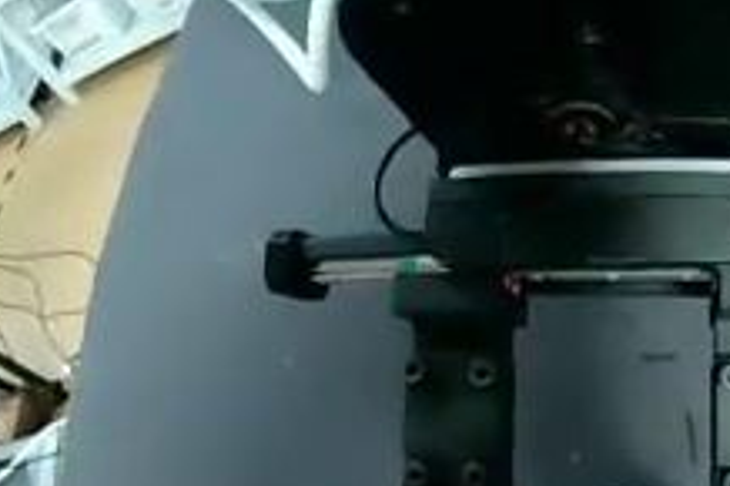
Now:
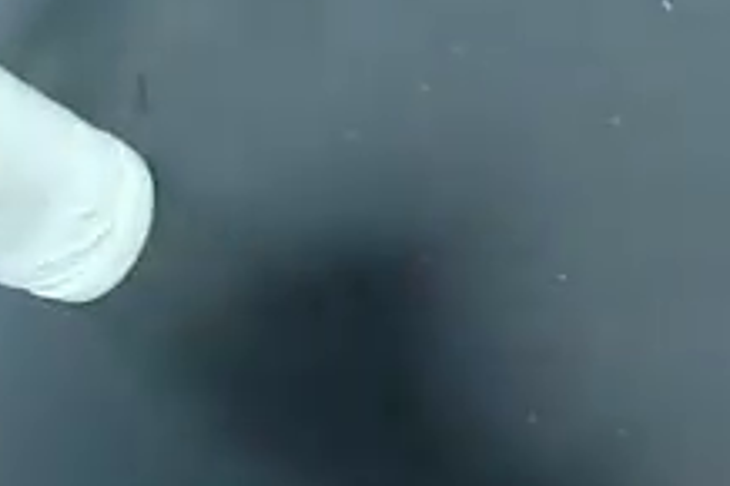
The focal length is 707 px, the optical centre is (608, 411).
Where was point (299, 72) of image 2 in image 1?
out of view
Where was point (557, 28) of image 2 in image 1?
out of view
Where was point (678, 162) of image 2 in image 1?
out of view
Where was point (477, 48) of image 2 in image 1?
out of view
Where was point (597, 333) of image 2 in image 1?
out of view
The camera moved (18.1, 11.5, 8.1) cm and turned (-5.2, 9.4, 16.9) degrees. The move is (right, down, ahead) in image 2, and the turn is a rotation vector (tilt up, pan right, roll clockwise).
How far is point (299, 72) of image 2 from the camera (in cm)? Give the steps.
Match in image 1: out of view, so can't triangulate
Estimated depth ≈ 22.4 cm
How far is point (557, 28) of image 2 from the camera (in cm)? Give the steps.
Match in image 1: out of view, so can't triangulate
Estimated depth ≈ 22.1 cm
